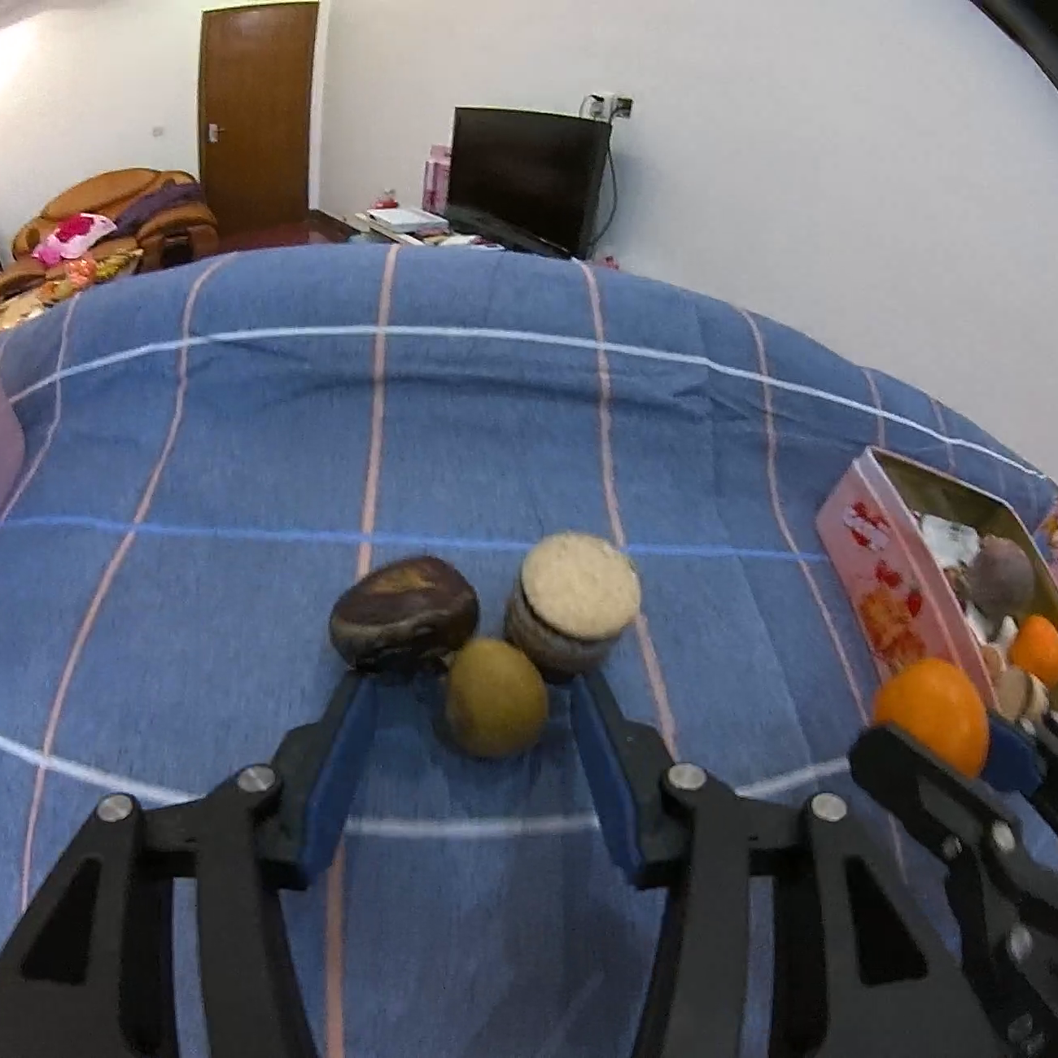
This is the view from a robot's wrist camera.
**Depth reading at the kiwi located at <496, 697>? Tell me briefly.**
The kiwi located at <496, 697> sits about 11.0 centimeters away.

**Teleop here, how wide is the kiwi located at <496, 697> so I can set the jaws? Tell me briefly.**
About 2.6 centimeters across.

